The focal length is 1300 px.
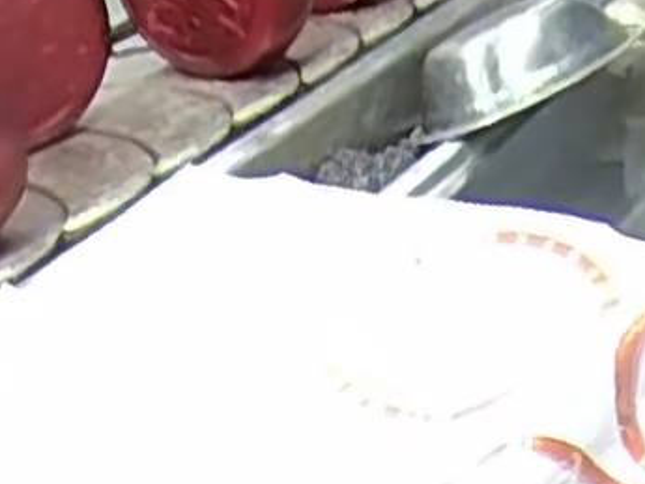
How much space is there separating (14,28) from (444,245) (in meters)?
0.294

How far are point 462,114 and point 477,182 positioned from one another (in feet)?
0.176

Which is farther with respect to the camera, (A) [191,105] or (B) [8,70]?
(A) [191,105]

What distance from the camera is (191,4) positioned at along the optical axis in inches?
35.03

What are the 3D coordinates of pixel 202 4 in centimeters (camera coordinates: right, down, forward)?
(-8.0, -15.9, 88.2)

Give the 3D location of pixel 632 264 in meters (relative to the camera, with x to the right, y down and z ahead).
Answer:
(0.150, 0.011, 0.621)

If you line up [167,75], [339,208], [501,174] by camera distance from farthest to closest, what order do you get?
1. [167,75]
2. [501,174]
3. [339,208]

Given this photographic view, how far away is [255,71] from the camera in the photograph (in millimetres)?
893

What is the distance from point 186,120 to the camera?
0.865m

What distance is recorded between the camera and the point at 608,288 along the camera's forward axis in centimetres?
61.1

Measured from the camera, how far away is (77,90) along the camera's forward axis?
83.4cm

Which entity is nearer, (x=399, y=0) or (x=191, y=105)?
(x=191, y=105)

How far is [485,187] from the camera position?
0.836m

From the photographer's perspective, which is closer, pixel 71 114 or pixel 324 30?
pixel 71 114

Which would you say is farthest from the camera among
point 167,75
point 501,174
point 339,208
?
point 167,75

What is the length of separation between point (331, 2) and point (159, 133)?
0.231 meters

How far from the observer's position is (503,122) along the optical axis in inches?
31.48

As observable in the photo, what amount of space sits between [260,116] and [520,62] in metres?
0.173

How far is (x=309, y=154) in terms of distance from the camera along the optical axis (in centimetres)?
80.8

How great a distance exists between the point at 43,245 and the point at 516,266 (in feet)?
0.832

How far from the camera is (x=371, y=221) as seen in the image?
73.8 centimetres

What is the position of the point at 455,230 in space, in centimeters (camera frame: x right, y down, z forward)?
(7.0, -0.6, 68.6)

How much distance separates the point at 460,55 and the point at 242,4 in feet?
0.492
